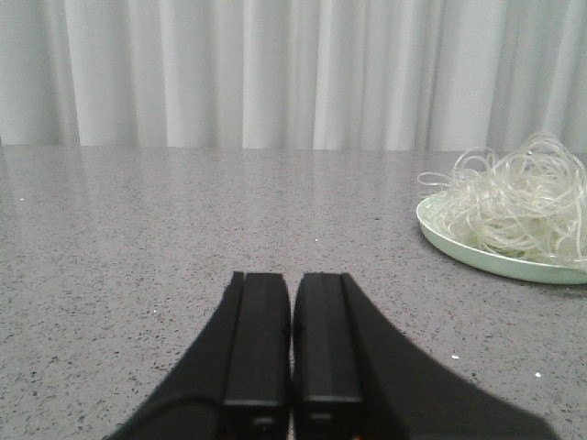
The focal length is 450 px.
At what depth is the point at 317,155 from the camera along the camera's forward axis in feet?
2.488

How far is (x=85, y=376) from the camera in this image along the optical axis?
243 mm

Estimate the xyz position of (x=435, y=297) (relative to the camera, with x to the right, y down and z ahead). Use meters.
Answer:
(0.101, 0.070, 0.324)

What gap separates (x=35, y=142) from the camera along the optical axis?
81.2 cm

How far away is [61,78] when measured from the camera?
0.789m

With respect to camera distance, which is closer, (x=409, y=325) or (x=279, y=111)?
(x=409, y=325)

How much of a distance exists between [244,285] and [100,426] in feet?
0.512

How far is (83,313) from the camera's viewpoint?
11.82 inches

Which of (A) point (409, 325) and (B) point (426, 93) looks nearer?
(A) point (409, 325)

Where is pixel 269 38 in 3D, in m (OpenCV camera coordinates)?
(-0.042, -0.267, 0.750)

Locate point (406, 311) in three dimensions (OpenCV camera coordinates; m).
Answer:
(0.077, 0.076, 0.307)

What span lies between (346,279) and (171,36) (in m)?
0.728

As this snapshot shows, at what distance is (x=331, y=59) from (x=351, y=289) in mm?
689

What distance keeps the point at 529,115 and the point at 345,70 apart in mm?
341

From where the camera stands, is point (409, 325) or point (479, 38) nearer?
point (409, 325)

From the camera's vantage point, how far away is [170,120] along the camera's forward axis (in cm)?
78.9

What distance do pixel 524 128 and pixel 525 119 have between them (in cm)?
1.6

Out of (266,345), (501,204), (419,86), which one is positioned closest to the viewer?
(266,345)

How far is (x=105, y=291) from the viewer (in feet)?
1.070

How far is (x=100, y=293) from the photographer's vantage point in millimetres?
325

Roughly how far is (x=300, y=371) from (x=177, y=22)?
2.479 ft

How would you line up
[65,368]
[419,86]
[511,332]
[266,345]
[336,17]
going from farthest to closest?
1. [419,86]
2. [336,17]
3. [511,332]
4. [65,368]
5. [266,345]

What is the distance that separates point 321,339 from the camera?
0.290 ft
